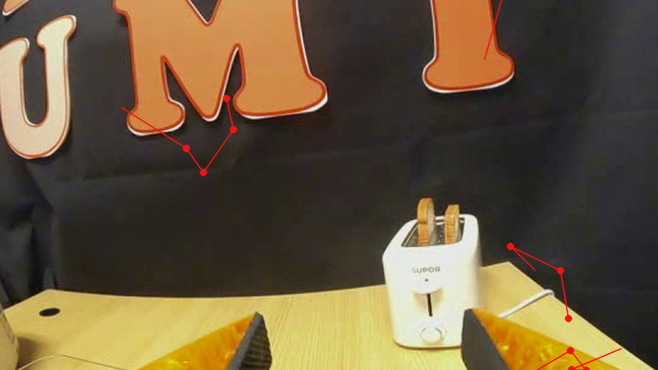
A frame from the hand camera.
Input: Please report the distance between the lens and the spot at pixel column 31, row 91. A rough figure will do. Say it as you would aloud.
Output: sixty-four centimetres
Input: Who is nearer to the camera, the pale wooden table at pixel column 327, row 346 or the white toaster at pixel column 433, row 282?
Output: the white toaster
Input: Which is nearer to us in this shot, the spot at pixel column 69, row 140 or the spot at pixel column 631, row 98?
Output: the spot at pixel column 631, row 98
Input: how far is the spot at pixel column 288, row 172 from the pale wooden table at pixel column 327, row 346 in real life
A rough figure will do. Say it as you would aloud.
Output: thirty-one centimetres
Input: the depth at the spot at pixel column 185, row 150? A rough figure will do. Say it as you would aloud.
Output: sixty-four centimetres
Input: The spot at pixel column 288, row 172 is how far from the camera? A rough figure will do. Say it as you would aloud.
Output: sixty-four centimetres
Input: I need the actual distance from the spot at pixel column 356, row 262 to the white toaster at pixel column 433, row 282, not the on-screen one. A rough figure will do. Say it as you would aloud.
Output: twenty-six centimetres
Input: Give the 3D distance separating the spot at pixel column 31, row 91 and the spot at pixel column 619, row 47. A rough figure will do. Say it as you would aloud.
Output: one hundred fifteen centimetres
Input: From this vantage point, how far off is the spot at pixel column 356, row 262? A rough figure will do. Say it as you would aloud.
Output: sixty-eight centimetres
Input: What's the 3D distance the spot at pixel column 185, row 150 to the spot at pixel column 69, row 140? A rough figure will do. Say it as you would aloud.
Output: twenty-seven centimetres
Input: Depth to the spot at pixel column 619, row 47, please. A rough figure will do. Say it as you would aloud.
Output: fifty centimetres
